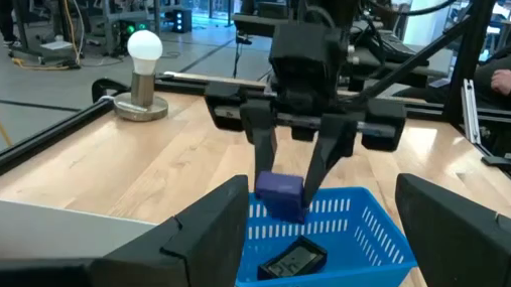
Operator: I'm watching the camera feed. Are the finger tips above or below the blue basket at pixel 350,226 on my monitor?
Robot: above
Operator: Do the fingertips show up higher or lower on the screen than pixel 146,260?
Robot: higher
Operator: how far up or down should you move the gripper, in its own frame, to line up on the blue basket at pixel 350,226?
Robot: down 16.8cm
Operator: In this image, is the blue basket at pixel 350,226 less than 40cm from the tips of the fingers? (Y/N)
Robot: Y
